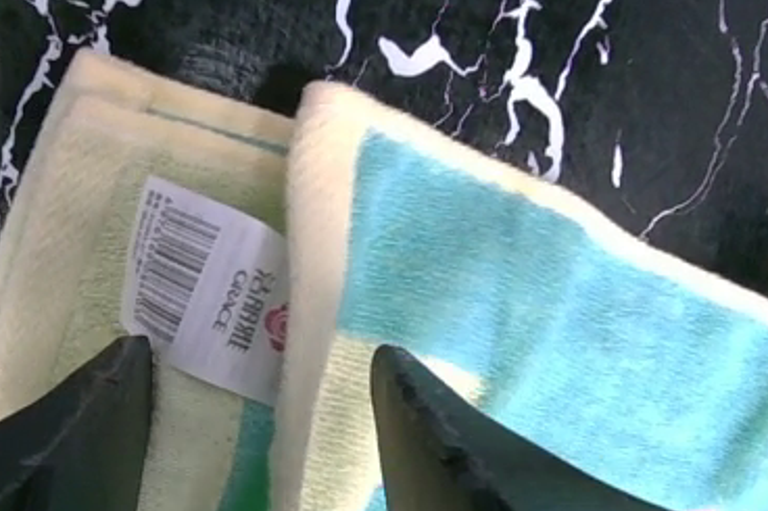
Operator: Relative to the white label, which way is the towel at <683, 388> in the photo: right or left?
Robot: right
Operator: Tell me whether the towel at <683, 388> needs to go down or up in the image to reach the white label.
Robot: up
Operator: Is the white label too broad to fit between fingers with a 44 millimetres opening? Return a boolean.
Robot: false
